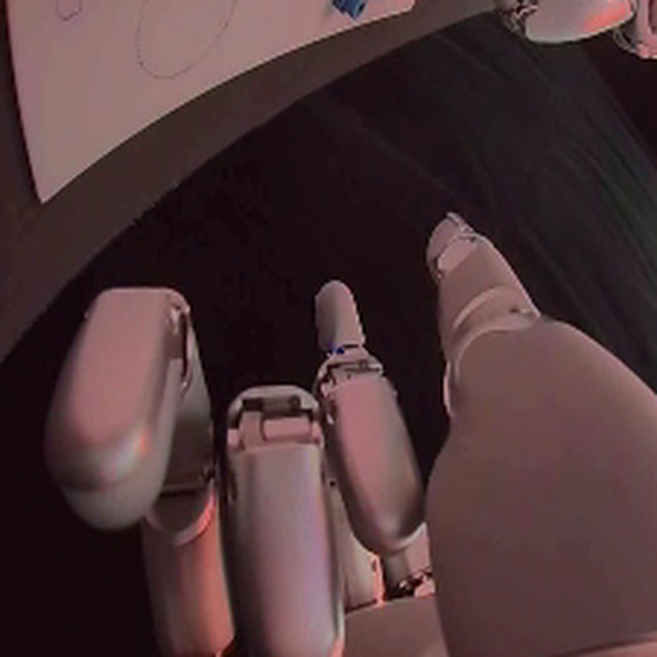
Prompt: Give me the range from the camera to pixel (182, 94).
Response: Roughly 0.23 m.

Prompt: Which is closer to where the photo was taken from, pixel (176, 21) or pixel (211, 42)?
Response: Pixel (176, 21).

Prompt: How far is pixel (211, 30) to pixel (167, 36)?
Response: Roughly 0.03 m.

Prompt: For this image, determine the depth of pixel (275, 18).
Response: Roughly 0.25 m.

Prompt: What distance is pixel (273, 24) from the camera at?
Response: Roughly 0.25 m.

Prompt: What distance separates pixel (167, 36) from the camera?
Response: Roughly 0.19 m.

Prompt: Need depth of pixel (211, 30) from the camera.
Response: Roughly 0.21 m.

